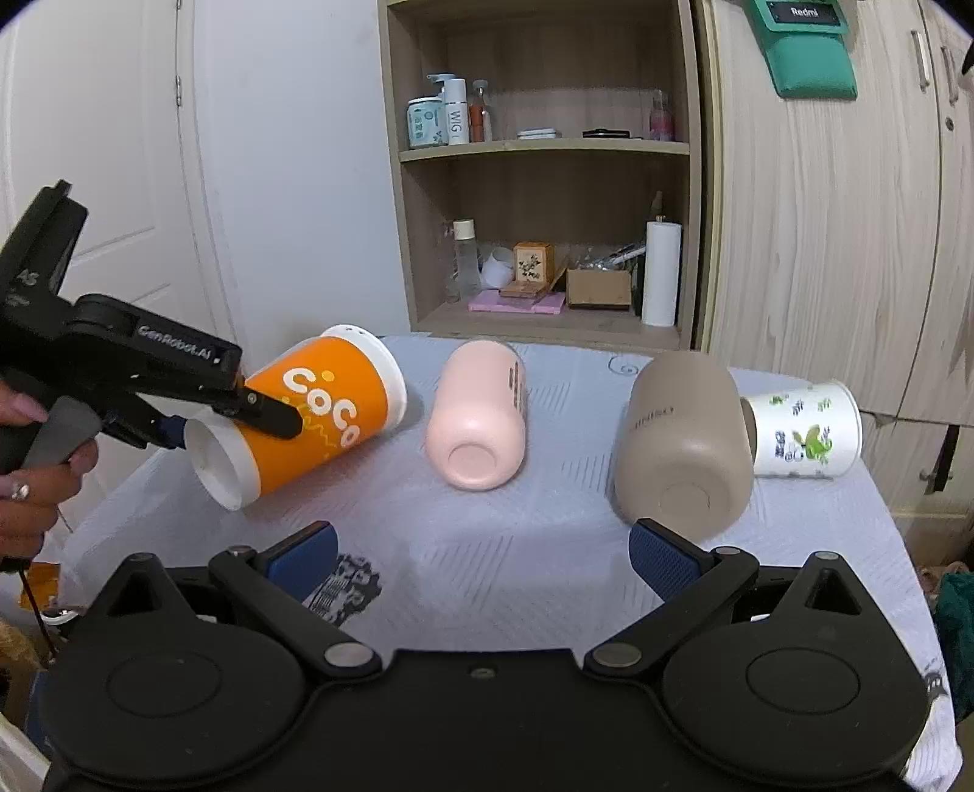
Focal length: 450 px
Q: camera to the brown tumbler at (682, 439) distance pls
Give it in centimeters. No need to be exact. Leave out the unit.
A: 20
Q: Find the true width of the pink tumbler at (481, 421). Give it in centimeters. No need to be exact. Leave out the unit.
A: 6
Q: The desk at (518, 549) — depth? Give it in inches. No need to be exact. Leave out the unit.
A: 9
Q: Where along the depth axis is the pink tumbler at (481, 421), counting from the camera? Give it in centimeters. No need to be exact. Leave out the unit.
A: 25
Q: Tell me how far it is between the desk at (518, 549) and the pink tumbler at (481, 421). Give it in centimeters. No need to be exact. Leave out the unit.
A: 7
